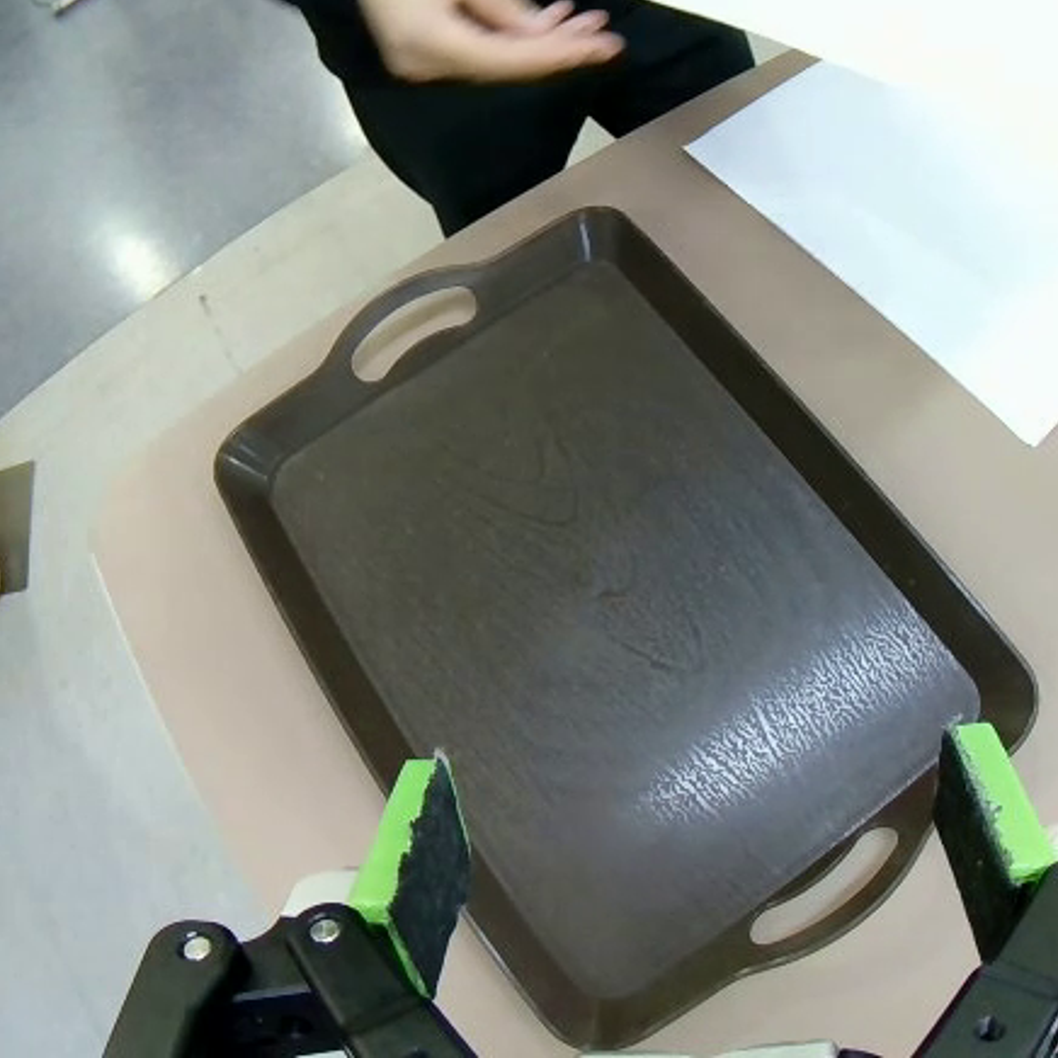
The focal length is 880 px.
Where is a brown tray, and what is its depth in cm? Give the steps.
Location: (566, 554)
Endpoints: (442, 749), (831, 438)
Size in pixels = √((831 − 442)² + (749 − 438)²) = 498 px
Actual size ≈ 25.9 cm
Distance = focal length × actual size ÷ size in pixels = 880 × 25.9 ÷ 498 = 45.8 cm
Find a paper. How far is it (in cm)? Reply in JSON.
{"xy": [1015, 270], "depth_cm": 52.0}
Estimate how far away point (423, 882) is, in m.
0.104
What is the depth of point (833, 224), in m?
0.538
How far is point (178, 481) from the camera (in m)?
0.498
